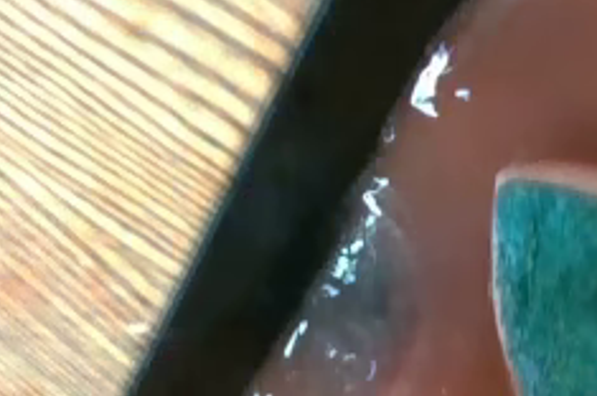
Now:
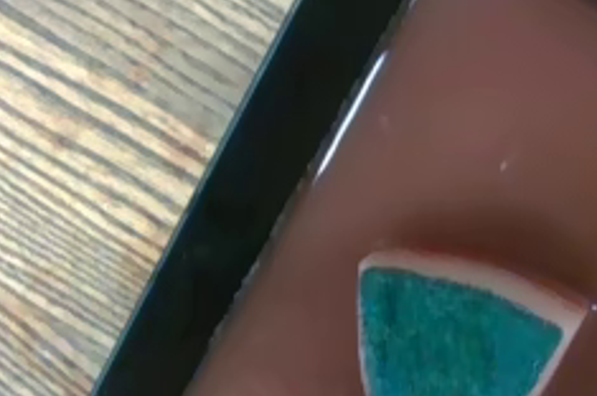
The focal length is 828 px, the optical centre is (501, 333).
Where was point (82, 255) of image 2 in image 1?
[157, 170]
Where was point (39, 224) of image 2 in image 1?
[110, 134]
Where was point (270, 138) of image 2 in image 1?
[381, 4]
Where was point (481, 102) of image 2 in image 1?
out of view
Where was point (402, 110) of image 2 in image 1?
out of view
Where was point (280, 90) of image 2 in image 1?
out of view
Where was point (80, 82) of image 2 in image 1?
out of view
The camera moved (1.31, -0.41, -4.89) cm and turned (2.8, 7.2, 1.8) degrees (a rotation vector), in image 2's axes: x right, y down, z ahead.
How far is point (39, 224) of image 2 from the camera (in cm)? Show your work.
In image 1: (110, 134)
Lens distortion: small
With the camera's turn undone = (110, 134) rotated by (-2.8, -7.2, -1.8) degrees = (-27, 178)
Parallax in x = -27 - 39 = -66 px
Pixels from centre = -27 - 501 = -528 px
Depth = (focal length * move right - pixels from centre * move ahead) / parallax = (828 * 1.31 - (-528) * (-4.89)) / (-66) = (1084.68 - 2581.92) / (-66) = -1497.24 / (-66) = 22.7 cm
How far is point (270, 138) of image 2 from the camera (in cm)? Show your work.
In image 1: (381, 4)
Lens distortion: small
With the camera's turn undone = (381, 4) rotated by (-2.8, -7.2, -1.8) degrees = (266, 47)
Parallax in y = 47 - 138 = -91 px
Pixels from centre = 47 - 333 = -286 px
Depth = (focal length * move down - pixels from centre * move ahead) / parallax = (828 * (-0.41) - (-286) * (-4.89)) / (-91) = (-339.48 - 1398.54) / (-91) = -1738.02 / (-91) = 19.1 cm
